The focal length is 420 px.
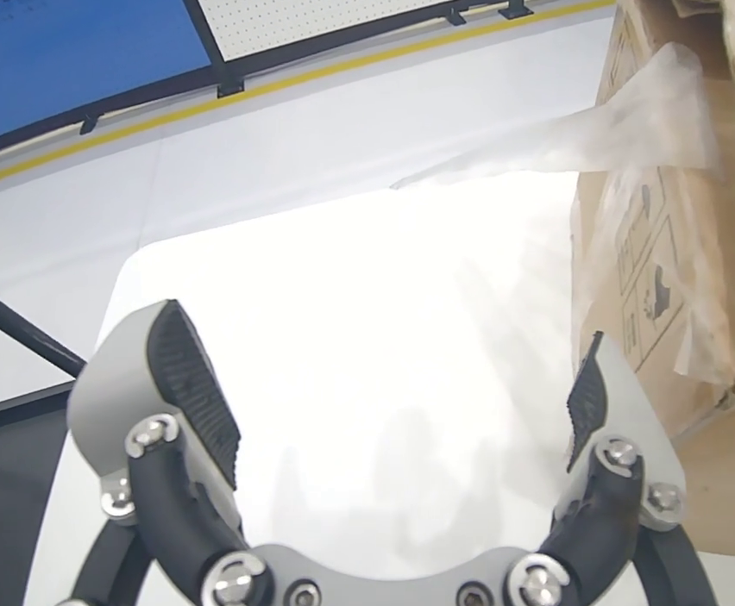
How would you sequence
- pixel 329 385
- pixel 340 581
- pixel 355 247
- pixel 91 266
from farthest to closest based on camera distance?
pixel 91 266, pixel 355 247, pixel 329 385, pixel 340 581

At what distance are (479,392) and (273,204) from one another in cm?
130.4

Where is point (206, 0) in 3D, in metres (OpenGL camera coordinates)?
(-0.703, 1.318, -1.787)

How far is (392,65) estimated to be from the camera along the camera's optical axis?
1.927m

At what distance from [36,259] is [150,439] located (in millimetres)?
1849

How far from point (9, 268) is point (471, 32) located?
225.7cm

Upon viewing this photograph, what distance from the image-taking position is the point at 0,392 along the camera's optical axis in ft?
3.730

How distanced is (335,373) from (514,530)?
0.144 metres

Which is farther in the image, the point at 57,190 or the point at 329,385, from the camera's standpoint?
the point at 57,190

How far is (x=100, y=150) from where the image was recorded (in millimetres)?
1964

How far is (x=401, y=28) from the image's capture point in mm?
2141

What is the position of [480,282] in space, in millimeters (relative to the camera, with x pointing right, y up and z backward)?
(85, 15, -303)

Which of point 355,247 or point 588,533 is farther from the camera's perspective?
point 355,247

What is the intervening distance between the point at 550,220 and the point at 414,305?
13.3 cm

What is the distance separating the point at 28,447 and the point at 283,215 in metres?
0.491

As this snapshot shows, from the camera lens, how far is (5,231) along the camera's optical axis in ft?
5.513

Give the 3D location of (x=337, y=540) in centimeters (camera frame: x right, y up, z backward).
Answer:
(-1.6, -13.2, -22.2)

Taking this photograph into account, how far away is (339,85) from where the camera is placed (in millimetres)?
1895

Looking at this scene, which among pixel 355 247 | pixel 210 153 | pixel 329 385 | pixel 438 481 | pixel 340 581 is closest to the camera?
pixel 340 581

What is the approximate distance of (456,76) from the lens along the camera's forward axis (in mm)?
1758

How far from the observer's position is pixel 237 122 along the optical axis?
1.857m

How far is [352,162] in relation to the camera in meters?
1.503
